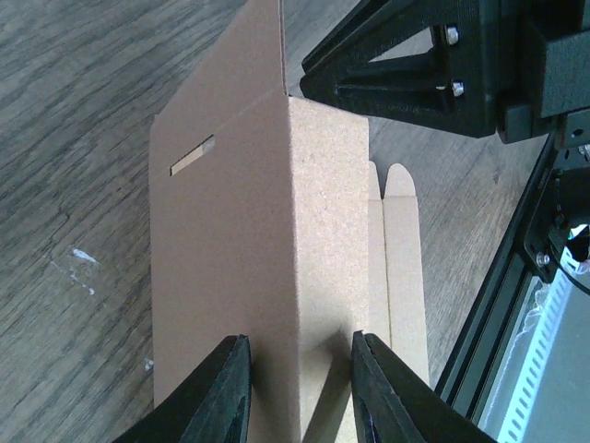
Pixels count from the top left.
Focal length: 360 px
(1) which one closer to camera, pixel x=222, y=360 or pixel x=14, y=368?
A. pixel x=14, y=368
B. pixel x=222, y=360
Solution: B. pixel x=222, y=360
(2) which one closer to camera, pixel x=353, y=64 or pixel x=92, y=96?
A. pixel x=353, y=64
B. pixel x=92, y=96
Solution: A. pixel x=353, y=64
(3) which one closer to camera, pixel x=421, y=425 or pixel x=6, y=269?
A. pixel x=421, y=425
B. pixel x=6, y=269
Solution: A. pixel x=421, y=425
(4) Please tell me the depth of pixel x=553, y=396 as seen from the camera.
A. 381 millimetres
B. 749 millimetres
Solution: A. 381 millimetres
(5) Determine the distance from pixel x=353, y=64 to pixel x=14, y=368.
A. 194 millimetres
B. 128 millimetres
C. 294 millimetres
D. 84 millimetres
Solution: A. 194 millimetres
